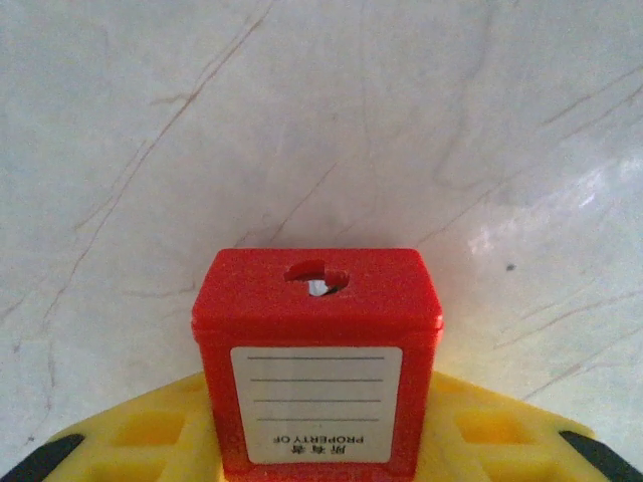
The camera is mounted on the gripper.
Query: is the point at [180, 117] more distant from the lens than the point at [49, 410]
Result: No
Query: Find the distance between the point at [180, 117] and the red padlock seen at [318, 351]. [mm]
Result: Approx. 49 mm
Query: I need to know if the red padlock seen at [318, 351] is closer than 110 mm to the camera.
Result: Yes
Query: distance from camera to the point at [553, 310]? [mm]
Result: Approx. 84 mm
